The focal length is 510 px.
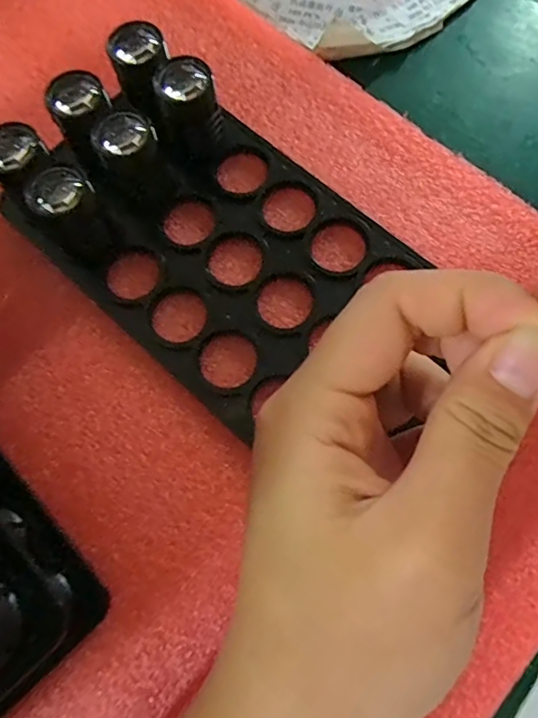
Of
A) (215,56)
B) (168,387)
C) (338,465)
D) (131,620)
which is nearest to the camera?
(338,465)

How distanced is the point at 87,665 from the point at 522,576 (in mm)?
148

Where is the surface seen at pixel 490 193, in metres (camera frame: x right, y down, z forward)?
(0.093, -0.069, 0.216)

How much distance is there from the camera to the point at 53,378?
0.201 meters

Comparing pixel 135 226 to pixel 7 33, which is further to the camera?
pixel 7 33

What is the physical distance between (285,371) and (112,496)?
0.078m

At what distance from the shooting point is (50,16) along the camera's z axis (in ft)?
0.830

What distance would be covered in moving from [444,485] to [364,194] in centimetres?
14.8

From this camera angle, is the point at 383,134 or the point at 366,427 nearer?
the point at 366,427

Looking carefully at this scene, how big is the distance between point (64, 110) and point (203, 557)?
173mm

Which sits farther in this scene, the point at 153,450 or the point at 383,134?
the point at 383,134

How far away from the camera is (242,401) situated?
7.61 inches

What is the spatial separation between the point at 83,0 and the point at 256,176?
0.449ft

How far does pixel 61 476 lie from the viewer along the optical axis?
0.189 m

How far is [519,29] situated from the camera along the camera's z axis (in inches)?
9.98

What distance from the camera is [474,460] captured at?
0.357 ft

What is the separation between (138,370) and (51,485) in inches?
2.05

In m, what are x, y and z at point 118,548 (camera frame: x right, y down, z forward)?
(-0.053, 0.066, 0.180)

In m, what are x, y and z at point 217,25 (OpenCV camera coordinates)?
(-0.025, -0.160, 0.246)

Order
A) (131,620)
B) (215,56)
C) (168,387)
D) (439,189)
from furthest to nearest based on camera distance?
(215,56)
(439,189)
(168,387)
(131,620)

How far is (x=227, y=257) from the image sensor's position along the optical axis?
8.36 inches

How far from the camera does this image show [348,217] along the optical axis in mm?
212

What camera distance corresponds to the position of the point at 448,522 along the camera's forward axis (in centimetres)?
10.3
